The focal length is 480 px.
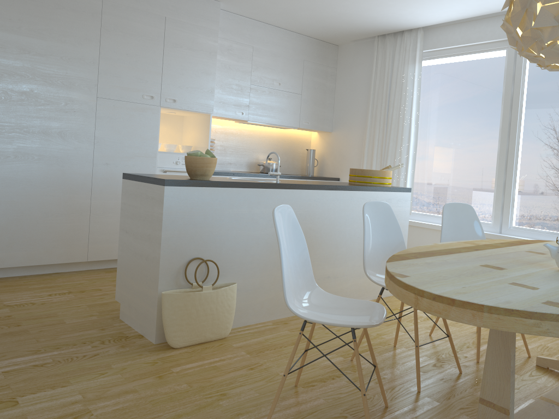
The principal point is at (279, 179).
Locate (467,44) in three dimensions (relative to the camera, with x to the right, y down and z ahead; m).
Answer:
(1.96, -1.41, 5.05)

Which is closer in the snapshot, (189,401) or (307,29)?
(189,401)

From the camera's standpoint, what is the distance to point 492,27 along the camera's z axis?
4842 millimetres

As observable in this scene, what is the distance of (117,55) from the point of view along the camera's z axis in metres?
4.32

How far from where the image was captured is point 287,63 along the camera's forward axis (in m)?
5.88

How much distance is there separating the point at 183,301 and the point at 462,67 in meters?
3.97

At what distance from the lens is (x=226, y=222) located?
9.94 ft

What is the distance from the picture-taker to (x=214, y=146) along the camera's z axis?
226 inches

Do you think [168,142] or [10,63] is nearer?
[10,63]

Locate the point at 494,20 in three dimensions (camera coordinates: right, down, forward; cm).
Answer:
(215, -158, 482)

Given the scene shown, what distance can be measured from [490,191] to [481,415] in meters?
3.47

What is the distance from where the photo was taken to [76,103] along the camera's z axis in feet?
13.5

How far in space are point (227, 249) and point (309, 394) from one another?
1.06 m

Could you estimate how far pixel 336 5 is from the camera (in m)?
4.84

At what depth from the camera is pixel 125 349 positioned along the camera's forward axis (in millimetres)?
2661

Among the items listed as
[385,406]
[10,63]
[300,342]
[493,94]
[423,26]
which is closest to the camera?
[385,406]

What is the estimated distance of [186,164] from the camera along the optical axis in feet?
9.91

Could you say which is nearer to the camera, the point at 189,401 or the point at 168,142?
the point at 189,401

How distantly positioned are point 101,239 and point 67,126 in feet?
3.39

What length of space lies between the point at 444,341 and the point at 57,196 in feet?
10.6

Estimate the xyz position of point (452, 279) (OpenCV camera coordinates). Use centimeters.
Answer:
(60, 35, 167)

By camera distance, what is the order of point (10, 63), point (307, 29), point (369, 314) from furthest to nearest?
point (307, 29) → point (10, 63) → point (369, 314)

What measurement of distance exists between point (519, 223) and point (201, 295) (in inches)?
132
